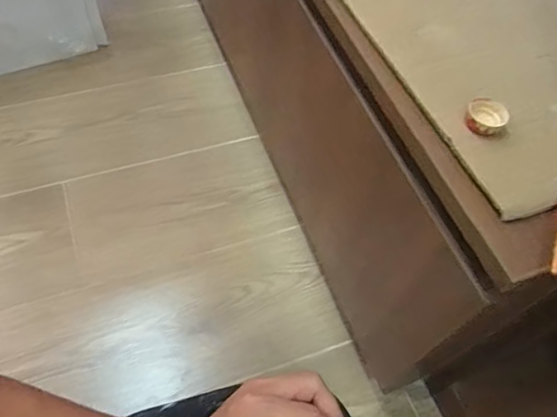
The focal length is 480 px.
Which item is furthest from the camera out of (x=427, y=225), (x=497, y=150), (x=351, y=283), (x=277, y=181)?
(x=277, y=181)

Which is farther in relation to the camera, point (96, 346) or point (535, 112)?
point (96, 346)

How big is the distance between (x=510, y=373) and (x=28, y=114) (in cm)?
87.1

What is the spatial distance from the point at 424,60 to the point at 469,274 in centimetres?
18.8

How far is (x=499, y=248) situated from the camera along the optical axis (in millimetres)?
346

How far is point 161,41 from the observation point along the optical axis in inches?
39.46

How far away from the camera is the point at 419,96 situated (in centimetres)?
40.3

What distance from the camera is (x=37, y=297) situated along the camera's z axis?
27.02 inches

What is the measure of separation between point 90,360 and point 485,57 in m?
0.60

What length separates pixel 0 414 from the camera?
34.5 cm

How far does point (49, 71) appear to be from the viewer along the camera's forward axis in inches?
35.97

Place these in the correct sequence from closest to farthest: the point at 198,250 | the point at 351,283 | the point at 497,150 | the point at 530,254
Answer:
the point at 530,254
the point at 497,150
the point at 351,283
the point at 198,250

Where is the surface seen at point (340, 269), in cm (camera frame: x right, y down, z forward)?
(8.5, 8.5, 66.7)

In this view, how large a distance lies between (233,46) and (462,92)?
64.9 centimetres

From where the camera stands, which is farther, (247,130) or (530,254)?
(247,130)

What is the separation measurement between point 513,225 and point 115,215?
1.979ft

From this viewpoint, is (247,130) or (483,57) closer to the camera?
(483,57)

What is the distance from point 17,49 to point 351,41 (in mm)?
721

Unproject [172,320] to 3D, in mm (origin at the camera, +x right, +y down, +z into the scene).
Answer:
(-153, 160, 690)

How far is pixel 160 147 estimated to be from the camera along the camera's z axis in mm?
849

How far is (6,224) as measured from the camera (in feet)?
2.44

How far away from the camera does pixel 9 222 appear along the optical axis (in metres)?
0.75

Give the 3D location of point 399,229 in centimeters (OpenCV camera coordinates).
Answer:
(11.8, 2.1, 47.4)
